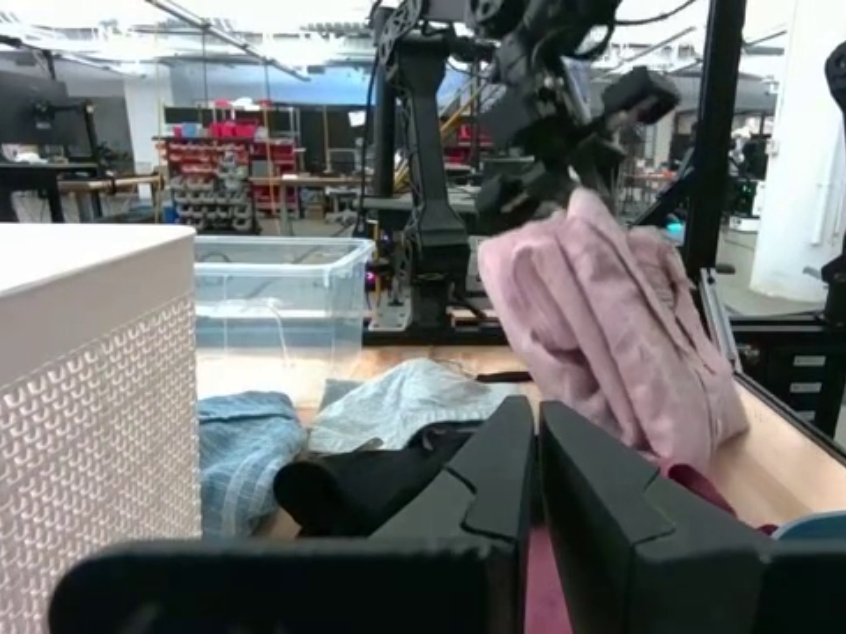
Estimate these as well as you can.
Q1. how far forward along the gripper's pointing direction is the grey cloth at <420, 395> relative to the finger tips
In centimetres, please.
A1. 34.3 cm

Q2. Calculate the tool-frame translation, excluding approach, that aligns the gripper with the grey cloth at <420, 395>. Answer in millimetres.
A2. Left by 64 mm, down by 169 mm

